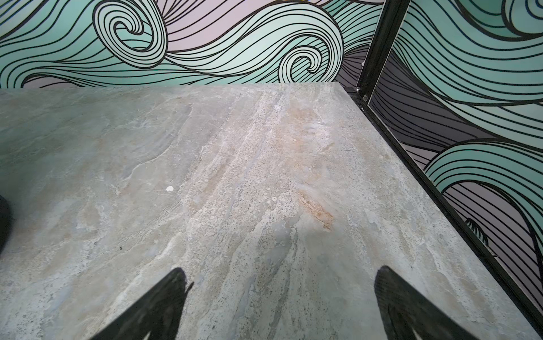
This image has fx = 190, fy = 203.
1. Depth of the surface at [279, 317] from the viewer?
150 mm from the camera.
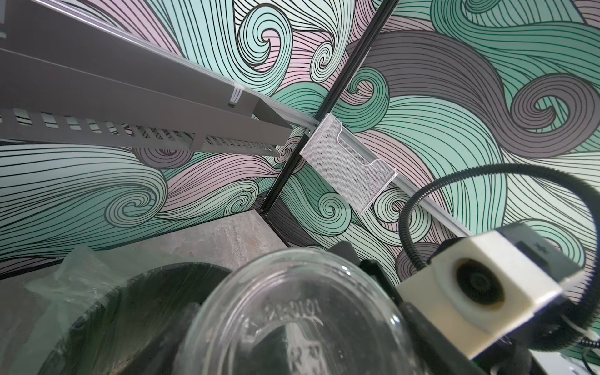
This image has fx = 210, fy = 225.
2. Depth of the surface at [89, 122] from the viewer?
185 mm from the camera.
